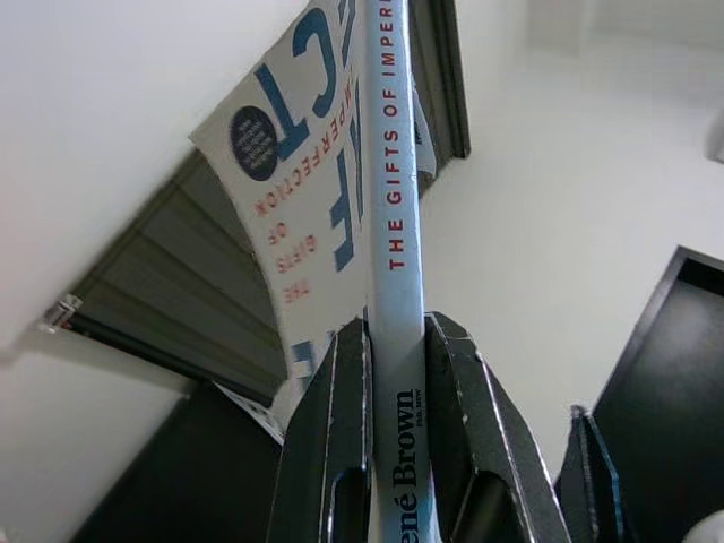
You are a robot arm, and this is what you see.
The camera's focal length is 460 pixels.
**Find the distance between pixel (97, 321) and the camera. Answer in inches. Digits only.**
34.1

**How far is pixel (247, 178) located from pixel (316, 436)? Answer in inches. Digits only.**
5.8

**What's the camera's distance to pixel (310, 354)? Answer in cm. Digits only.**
17.5

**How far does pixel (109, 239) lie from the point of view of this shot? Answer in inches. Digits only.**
33.0

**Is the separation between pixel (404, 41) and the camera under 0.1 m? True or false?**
False

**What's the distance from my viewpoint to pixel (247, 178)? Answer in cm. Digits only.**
19.8

